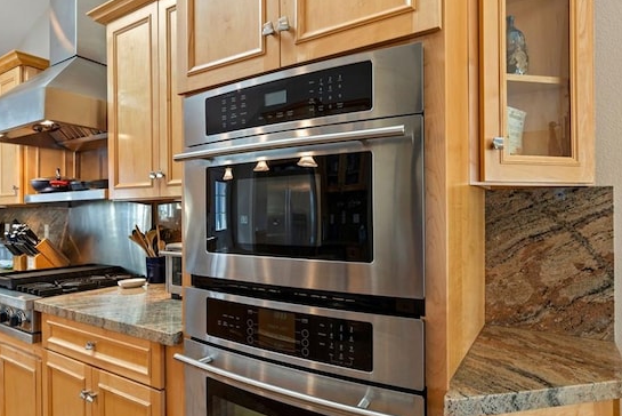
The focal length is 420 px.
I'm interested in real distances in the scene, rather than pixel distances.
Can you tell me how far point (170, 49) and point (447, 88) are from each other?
53.6 inches

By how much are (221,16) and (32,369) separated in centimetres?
175

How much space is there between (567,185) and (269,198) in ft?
2.88

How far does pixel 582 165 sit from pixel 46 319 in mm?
2087

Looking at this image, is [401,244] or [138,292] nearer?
[401,244]

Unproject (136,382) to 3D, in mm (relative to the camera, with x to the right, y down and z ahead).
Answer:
(-615, 613, 1460)

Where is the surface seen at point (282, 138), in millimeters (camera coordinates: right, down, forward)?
(-75, -178, 1100)

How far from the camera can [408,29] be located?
0.95 m

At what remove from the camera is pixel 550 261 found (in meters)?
1.39

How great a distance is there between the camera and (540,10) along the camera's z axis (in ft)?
4.21

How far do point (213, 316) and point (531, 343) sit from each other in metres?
0.96

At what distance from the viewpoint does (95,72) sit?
2.35 metres

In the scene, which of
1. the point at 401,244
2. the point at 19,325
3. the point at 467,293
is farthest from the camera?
the point at 19,325

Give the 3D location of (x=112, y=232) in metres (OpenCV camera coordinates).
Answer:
(-1.26, 0.16, 2.66)

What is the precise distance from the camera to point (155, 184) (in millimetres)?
1893

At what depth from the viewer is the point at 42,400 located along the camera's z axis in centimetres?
181

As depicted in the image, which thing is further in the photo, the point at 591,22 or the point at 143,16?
the point at 143,16

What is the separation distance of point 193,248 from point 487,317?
102 cm

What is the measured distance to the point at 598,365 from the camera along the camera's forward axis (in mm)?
1099

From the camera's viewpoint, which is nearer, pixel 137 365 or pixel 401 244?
pixel 401 244

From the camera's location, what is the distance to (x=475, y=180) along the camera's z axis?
45.0 inches

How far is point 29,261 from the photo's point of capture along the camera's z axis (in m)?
2.75

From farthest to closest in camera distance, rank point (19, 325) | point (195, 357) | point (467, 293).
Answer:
point (19, 325) > point (195, 357) > point (467, 293)
